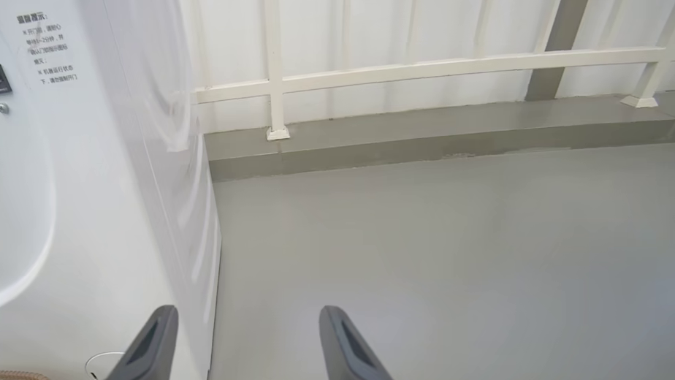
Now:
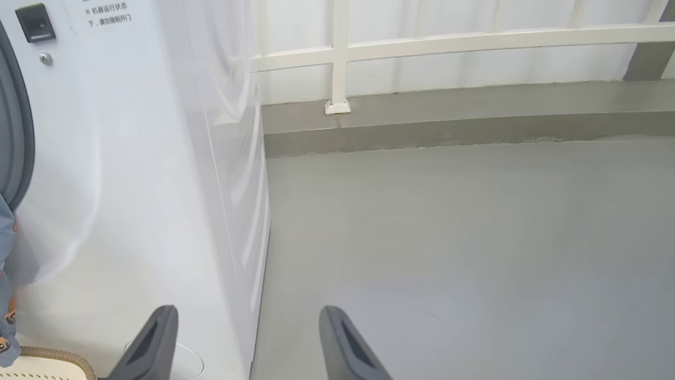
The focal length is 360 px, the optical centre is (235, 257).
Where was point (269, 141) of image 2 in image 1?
[214, 166]
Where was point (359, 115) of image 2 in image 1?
[297, 140]
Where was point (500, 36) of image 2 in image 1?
[414, 67]
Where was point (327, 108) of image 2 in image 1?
[269, 135]
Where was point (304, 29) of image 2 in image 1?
[243, 64]
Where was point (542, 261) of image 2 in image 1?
[458, 262]
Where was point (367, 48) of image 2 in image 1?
[301, 80]
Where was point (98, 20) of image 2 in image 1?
[49, 79]
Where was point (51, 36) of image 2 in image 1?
[8, 90]
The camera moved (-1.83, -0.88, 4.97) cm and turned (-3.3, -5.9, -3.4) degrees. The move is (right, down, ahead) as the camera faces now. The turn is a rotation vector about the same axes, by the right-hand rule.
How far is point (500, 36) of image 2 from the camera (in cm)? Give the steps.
In image 1: (414, 67)
Lens distortion: too large to triangulate
Estimated depth ~ 83.8 cm
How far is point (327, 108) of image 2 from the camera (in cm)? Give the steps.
In image 1: (269, 135)
Lens distortion: small
With the camera's turn undone = (269, 135) rotated by (3.3, 5.9, 3.4) degrees = (316, 113)
Parallax in x = 316 - 327 = -11 px
Pixels from centre = 316 - 235 = 81 px
Depth = (focal length * move right - pixels from centre * move ahead) / parallax = (360 * (-1.83) - 81 * 4.97) / (-11) = (-658.8 - 402.57) / (-11) = -1061.37 / (-11) = 96.5 cm
